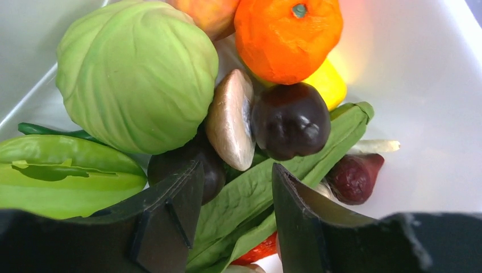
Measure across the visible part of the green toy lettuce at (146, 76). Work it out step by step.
Actual size ≈ 8.7 cm
Opposite edges: (58, 71), (214, 81)
Apparent size = sqrt((214 - 58)^2 + (81 - 71)^2) = 156 px
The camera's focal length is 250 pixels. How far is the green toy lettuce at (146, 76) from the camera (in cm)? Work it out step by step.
Distance = focal length * actual size / apparent size = 250 * 8.7 / 156 = 13.9 cm
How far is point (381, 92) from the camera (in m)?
0.228
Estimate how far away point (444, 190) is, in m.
0.199
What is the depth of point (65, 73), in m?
0.133
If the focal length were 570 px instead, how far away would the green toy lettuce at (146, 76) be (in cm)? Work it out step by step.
Distance = focal length * actual size / apparent size = 570 * 8.7 / 156 = 31.8 cm
